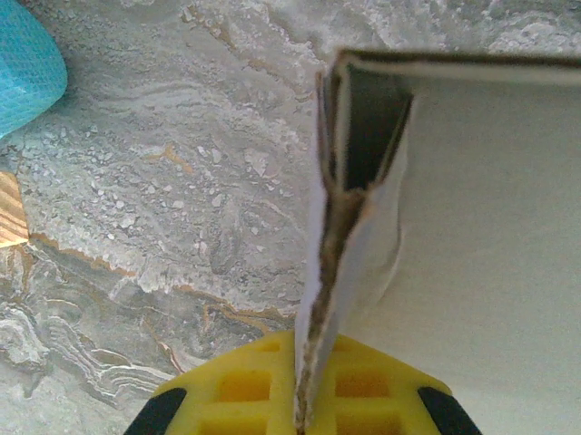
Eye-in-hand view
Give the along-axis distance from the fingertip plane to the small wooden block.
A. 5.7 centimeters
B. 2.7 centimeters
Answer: A
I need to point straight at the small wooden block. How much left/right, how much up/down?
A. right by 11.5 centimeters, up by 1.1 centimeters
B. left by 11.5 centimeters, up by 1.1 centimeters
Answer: B
